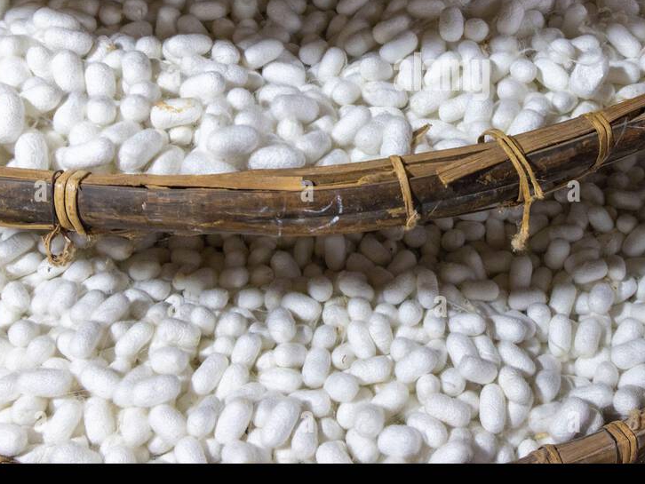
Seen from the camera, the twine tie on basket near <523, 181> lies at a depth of 30 inches.
